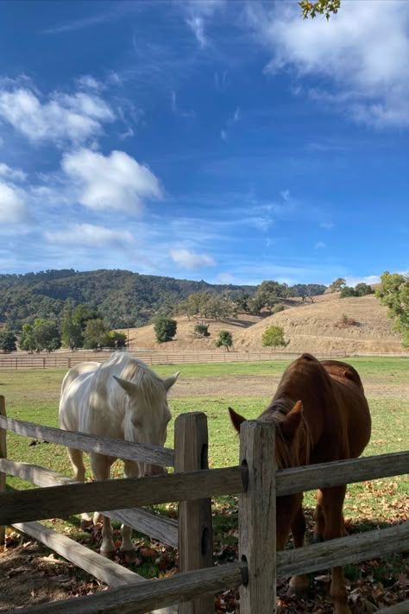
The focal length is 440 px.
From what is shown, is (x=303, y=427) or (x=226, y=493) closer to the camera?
(x=226, y=493)

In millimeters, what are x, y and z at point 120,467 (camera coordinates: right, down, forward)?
(-1730, 3300, 9125)

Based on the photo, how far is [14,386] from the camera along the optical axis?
27094mm

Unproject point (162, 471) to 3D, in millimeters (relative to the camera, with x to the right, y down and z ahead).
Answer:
(-342, 1340, 3629)

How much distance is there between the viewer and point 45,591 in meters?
4.07

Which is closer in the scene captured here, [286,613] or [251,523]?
[251,523]

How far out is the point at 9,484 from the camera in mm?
7457

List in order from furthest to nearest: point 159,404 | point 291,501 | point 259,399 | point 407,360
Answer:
point 407,360, point 259,399, point 159,404, point 291,501

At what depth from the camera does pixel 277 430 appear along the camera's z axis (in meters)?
2.80

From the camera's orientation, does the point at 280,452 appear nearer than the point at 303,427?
Yes

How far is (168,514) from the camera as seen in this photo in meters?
6.23

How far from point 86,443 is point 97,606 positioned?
5.33ft

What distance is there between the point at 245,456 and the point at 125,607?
0.85 meters

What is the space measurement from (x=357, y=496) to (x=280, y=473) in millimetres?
5305

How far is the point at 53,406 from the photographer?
58.9 feet

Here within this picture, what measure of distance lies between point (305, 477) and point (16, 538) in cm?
442

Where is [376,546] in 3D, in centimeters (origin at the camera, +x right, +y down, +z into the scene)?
(104, 145, 269)

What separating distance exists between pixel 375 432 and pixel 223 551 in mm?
8657

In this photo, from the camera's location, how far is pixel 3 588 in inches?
162

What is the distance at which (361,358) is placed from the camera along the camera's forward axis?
2298 inches

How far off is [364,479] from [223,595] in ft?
7.26

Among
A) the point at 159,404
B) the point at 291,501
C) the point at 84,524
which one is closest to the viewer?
the point at 291,501

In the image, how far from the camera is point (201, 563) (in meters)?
2.46
